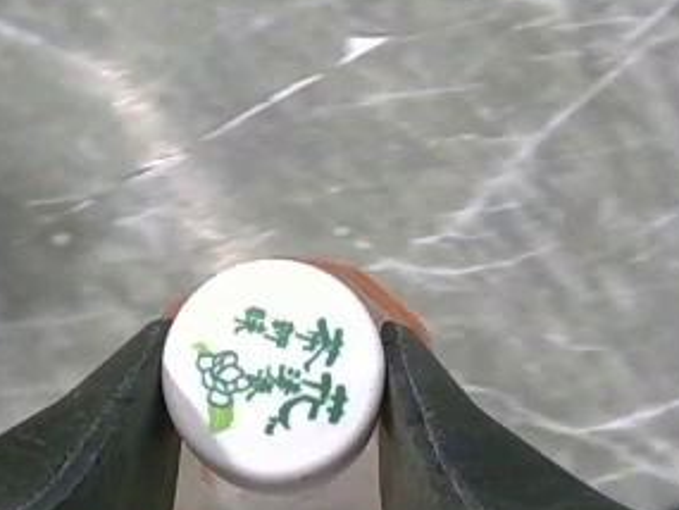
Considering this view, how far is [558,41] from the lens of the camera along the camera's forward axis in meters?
0.44

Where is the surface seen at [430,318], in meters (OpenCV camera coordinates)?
(0.038, 0.027, 0.400)

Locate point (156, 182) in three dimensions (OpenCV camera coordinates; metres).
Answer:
(-0.081, -0.032, 0.412)

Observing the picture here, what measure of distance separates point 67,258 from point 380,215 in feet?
0.45

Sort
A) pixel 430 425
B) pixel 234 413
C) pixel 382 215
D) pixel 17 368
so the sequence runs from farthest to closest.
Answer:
pixel 382 215 > pixel 17 368 > pixel 234 413 > pixel 430 425

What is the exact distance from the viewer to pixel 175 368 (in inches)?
4.85

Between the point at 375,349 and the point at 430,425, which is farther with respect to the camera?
the point at 375,349

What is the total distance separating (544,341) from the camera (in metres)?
0.40

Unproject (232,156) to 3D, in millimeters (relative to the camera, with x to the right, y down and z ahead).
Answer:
(-48, -44, 417)

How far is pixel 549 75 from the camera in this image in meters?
0.43

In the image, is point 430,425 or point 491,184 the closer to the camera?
point 430,425

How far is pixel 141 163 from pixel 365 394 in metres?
0.31

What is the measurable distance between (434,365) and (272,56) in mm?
329

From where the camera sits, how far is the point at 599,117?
16.89 inches

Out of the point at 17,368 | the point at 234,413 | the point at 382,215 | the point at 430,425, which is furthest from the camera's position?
the point at 382,215

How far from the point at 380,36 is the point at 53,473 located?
1.226 ft

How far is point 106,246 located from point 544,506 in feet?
1.14

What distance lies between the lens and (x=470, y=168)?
420 mm

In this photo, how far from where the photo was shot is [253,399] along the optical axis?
12.1 cm

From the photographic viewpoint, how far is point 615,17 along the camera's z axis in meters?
0.44

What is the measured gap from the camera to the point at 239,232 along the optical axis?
407 mm

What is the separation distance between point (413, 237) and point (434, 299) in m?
0.03

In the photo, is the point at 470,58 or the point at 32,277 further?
the point at 470,58
